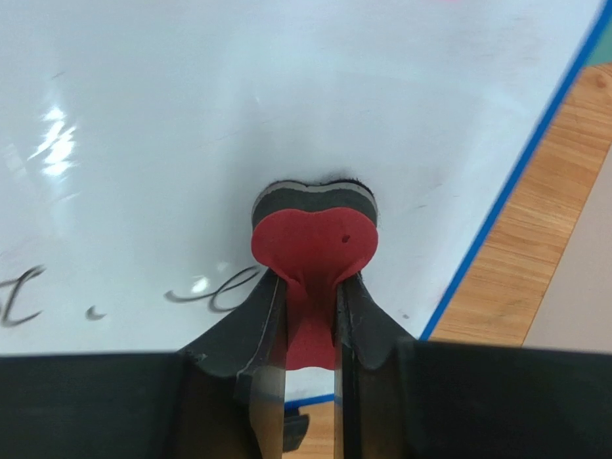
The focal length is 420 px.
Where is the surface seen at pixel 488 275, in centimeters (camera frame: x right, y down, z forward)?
(11.3, 2.8, 26.1)

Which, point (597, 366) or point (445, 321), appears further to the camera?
point (445, 321)

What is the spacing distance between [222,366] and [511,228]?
0.241 m

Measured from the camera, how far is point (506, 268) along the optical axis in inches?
10.39

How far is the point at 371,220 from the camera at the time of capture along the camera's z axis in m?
0.117

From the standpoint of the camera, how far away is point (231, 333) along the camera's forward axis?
88 millimetres

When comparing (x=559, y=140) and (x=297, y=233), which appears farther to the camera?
(x=559, y=140)

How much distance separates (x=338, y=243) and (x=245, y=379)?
0.067 m

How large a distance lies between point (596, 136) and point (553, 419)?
30.4cm

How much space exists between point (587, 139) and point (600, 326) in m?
0.127

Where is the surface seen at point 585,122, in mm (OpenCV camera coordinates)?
(179, -69, 268)

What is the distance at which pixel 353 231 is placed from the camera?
0.385 ft

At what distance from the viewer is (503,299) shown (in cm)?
26.6

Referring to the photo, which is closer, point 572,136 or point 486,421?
point 486,421

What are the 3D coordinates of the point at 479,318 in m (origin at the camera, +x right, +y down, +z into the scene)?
(0.108, 0.056, 0.263)

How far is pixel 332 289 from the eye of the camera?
122mm

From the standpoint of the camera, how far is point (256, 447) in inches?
2.69

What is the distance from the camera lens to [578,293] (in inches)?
11.02

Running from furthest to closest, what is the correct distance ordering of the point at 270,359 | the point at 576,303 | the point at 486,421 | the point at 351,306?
1. the point at 576,303
2. the point at 351,306
3. the point at 270,359
4. the point at 486,421

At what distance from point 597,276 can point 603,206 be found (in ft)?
0.155

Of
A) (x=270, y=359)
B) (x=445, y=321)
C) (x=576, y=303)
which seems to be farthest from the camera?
(x=576, y=303)

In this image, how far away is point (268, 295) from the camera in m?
0.113

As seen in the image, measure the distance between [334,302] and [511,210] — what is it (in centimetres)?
18.4
